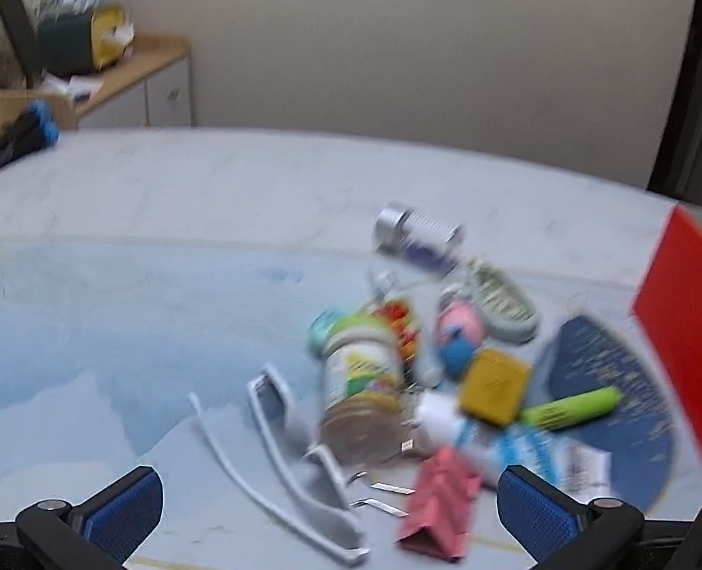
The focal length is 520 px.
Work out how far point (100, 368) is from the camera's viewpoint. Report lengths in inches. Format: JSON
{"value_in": 12.2}
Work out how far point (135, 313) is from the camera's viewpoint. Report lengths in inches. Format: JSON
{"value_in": 14.1}
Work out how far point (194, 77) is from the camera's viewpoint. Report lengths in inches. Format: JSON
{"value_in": 48.7}
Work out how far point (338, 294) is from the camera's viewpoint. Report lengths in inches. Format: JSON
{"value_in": 15.7}
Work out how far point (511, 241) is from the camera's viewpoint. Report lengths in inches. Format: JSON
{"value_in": 19.7}
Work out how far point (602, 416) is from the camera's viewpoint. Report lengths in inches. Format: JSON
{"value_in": 12.3}
